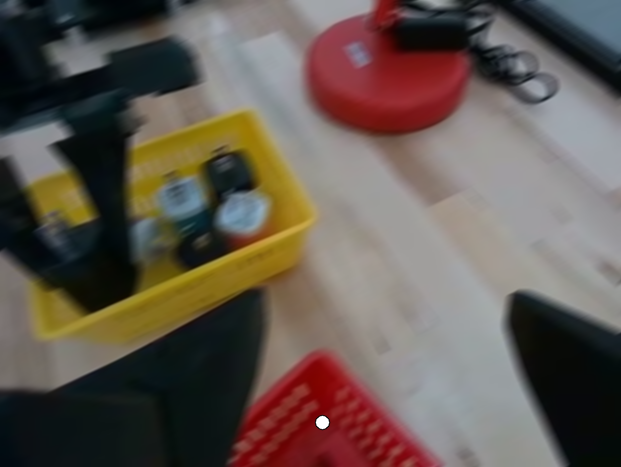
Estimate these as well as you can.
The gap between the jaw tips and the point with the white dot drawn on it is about 5.9 inches.
